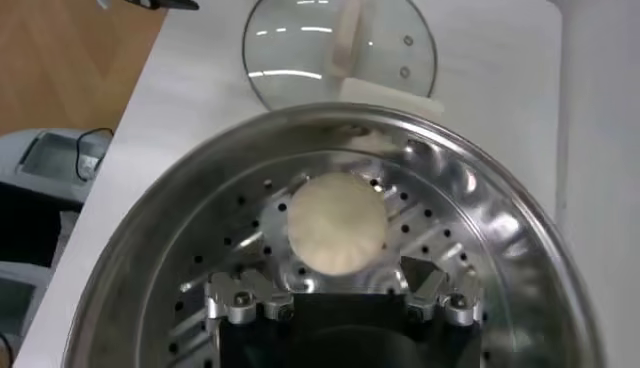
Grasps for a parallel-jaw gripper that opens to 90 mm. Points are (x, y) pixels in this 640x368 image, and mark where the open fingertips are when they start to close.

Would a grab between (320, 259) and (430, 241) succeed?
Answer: No

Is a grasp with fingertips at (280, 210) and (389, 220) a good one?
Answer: Yes

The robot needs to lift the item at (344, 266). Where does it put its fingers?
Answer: [[292, 186], [378, 264]]

